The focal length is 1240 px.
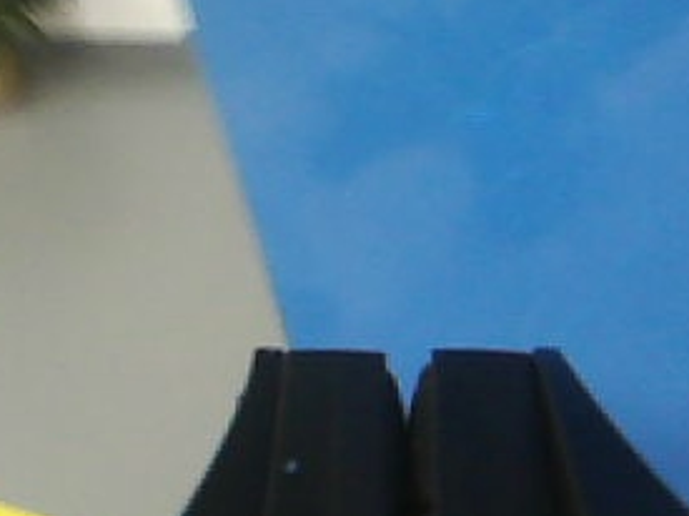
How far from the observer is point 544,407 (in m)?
0.102

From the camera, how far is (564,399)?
0.341 feet

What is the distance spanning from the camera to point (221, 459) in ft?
0.331

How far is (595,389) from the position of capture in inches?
10.87

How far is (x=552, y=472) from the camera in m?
0.096

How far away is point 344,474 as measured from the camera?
96 mm
